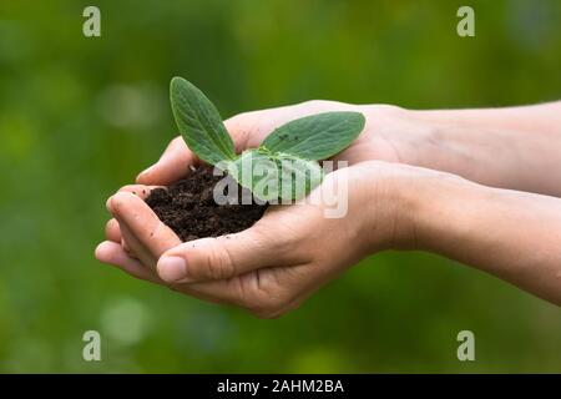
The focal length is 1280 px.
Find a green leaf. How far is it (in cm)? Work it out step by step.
Pixel: (317, 135)
Endpoints: (262, 146), (363, 125)
Size in pixels = √((363 - 262)² + (146 - 125)²) = 103 px
Physical size ≈ 5.8 cm
Distance = focal length · physical size / size in pixels = 1280 · 5.8 / 103 = 72.1 cm
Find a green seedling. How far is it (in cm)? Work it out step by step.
Pixel: (272, 155)
Endpoints: (177, 125), (342, 150)
Size in pixels = √((342 - 177)² + (150 - 125)²) = 167 px
Physical size ≈ 9.2 cm
Distance = focal length · physical size / size in pixels = 1280 · 9.2 / 167 = 70.5 cm
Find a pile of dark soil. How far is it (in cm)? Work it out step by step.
Pixel: (201, 207)
Endpoints: (146, 198), (259, 217)
Size in pixels = √((259 - 146)² + (217 - 198)²) = 115 px
Physical size ≈ 6.2 cm
Distance = focal length · physical size / size in pixels = 1280 · 6.2 / 115 = 69.0 cm
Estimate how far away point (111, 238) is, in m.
0.722
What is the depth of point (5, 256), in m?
0.929
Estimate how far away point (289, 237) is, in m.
0.646
